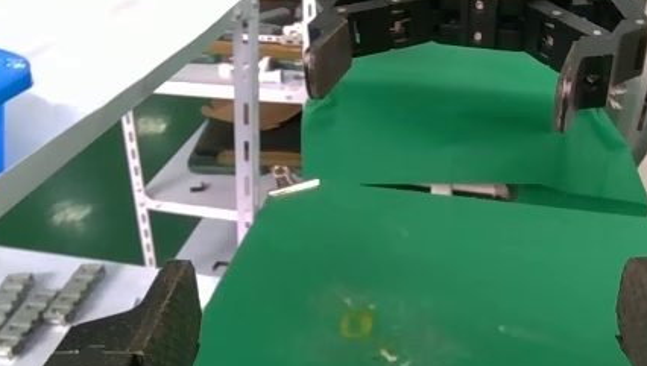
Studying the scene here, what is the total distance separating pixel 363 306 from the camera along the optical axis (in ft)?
2.303

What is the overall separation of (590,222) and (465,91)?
53.6 centimetres

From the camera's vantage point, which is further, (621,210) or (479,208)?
(621,210)

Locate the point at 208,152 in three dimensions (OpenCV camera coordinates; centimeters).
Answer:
(-33.7, -8.7, 200.6)

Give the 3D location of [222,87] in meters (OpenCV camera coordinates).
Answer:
(-0.234, -0.222, 1.593)

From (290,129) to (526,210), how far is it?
4.128 ft

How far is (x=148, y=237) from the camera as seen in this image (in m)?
1.856

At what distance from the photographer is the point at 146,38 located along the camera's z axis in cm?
59.9

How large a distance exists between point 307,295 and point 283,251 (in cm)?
8.9

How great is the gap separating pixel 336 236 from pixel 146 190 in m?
1.144

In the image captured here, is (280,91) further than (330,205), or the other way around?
(280,91)

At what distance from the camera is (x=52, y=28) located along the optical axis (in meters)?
0.587

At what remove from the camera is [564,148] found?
135.6cm

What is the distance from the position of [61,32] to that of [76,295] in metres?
0.422

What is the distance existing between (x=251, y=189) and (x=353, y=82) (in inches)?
21.87

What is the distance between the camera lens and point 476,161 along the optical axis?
1394 mm

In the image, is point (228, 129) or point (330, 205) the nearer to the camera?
point (330, 205)

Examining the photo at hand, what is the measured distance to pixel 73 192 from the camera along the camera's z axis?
2.431m

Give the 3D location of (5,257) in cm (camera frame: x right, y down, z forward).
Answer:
(-46.1, 11.0, 97.9)

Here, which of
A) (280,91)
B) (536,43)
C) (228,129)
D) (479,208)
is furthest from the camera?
(228,129)

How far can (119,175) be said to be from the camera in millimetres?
2549

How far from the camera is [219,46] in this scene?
173.2 cm

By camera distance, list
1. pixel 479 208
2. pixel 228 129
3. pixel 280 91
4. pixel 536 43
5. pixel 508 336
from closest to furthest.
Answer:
pixel 536 43 < pixel 508 336 < pixel 479 208 < pixel 280 91 < pixel 228 129
